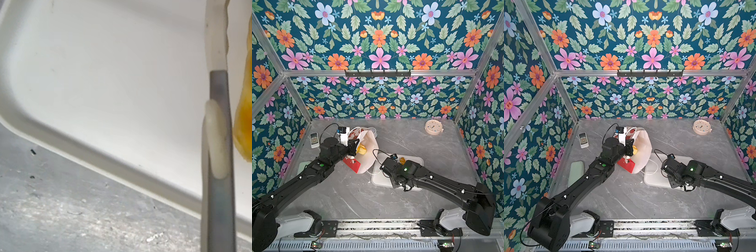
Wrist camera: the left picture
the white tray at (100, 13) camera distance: 217 millimeters
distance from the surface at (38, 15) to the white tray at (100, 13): 36 millimeters
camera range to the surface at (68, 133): 226 millimeters
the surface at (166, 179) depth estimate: 212 millimeters
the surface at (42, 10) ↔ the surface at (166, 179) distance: 124 millimeters
